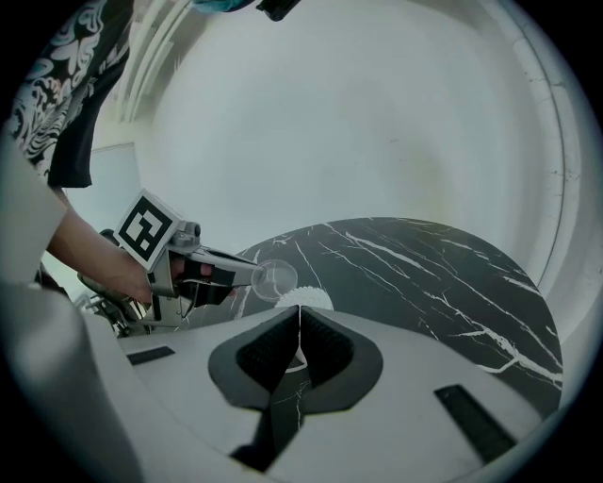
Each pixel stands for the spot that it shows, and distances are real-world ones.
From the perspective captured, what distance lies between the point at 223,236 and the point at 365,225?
0.963m

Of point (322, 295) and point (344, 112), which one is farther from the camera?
point (344, 112)

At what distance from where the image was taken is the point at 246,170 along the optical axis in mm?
710

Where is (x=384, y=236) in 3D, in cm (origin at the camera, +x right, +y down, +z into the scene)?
(23.2, -1.0, 36.8)

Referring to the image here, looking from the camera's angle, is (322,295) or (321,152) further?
(321,152)

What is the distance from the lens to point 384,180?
48.1cm

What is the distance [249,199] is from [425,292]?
2.796ft

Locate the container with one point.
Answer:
(274, 280)

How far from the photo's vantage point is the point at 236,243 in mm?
976

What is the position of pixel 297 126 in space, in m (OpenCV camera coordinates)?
(-0.022, -0.492, 0.525)

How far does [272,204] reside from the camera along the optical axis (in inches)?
29.23

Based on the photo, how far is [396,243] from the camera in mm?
314

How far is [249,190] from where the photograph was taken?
2.491ft

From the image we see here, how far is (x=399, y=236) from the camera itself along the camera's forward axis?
0.342m

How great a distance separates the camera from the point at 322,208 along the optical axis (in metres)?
0.648

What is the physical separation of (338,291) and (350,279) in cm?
3.5

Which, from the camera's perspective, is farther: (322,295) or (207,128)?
(207,128)

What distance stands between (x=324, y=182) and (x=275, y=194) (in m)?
0.264
